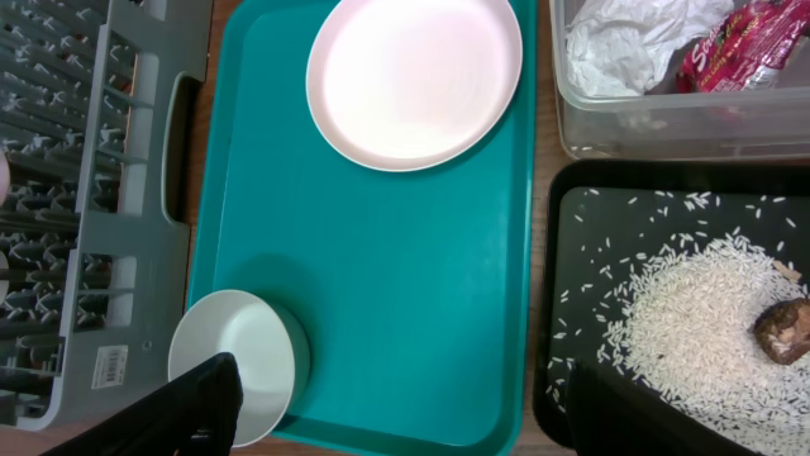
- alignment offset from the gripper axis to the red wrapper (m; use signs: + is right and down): 0.226, -0.060
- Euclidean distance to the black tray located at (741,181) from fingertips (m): 0.297
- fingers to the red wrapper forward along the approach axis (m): 0.227
